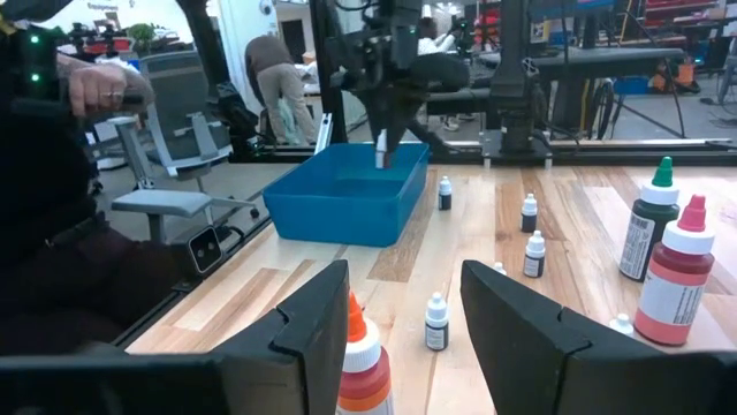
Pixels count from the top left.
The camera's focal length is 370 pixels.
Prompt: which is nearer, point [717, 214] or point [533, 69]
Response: Point [717, 214].

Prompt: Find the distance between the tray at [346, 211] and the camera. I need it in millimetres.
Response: 456mm.

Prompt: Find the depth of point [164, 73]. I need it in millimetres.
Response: 1741mm.

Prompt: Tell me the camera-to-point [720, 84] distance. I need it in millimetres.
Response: 3214mm.

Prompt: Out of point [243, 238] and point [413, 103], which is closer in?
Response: Point [413, 103].

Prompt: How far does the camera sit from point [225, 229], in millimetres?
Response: 468mm.

